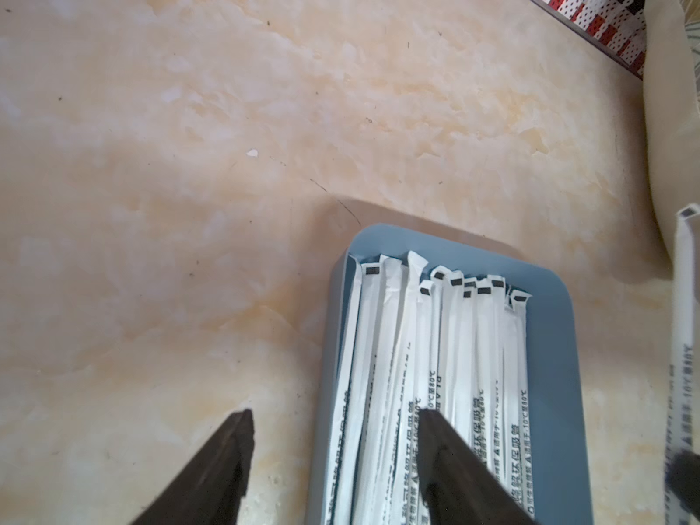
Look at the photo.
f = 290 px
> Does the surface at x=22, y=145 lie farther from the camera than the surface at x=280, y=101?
no
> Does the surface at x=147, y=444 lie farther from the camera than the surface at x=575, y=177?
no
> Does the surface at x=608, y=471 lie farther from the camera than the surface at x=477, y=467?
yes
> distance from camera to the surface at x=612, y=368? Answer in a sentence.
That's 29.8cm.
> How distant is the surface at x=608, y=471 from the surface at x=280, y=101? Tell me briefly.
Just about 38.9cm.
